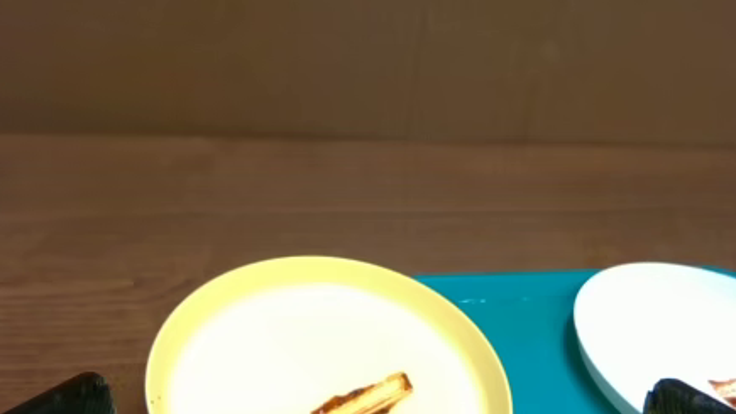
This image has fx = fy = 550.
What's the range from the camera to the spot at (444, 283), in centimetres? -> 38.5cm.
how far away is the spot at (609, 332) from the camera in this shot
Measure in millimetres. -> 353mm.
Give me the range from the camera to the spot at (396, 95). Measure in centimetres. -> 60.5cm.
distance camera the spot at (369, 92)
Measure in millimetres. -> 600mm.
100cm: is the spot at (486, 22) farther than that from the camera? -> No.
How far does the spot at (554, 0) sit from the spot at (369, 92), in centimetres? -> 21.6cm.
